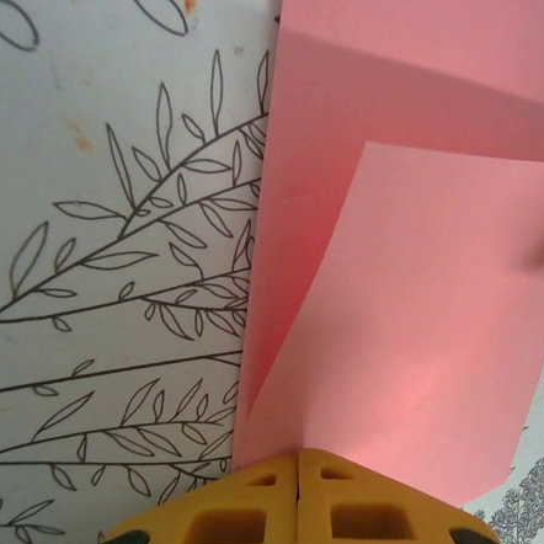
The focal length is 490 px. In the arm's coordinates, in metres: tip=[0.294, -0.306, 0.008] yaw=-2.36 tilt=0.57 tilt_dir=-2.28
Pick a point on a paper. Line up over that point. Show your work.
Paper: pixel (441, 308)
Going straight down, the gripper lands at: (297, 476)
Error right in the picture ≈ 0.034 m
Error up in the picture ≈ 0.027 m
Picture right, in the arm's axes = (cos(yaw), sin(yaw)) = (cos(-2.36), sin(-2.36)) = (-0.710, -0.704)
Picture up, in the arm's axes = (-sin(yaw), cos(yaw)) = (0.704, -0.710)
Move = error right × picture right + error up × picture up = 0.034 × (-0.710, -0.704) + 0.027 × (0.704, -0.710) = (-0.005, -0.043) m
New position = tip + move = (0.294, -0.306) + (-0.005, -0.043) = (0.289, -0.349) m
Distance to move = √((-0.005)² + (-0.043)²) = 0.043 m
Lined up to begin with (within 0.02 m)? 0.043 ≥ 0.02, so no
